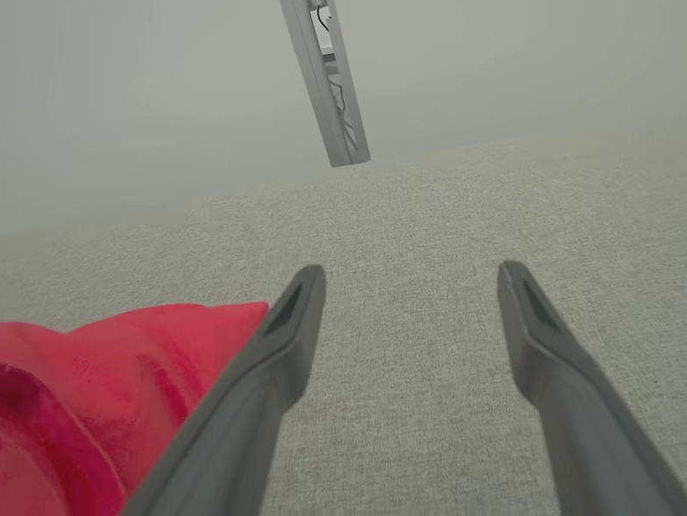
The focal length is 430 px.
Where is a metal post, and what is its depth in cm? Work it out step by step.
Location: (311, 30)
Edge pixels: (289, 31), (337, 17)
Size in the image = √((337 - 289)² + (31 - 17)²) = 50 px
Physical size ≈ 7.2 cm
Distance from the camera = focal length · physical size / size in the image = 430 · 7.2 / 50 = 61.9 cm
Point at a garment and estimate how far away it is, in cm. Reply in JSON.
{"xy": [23, 402], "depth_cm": 12.3}
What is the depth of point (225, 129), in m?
0.695
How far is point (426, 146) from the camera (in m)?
0.725
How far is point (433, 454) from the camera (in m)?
0.166
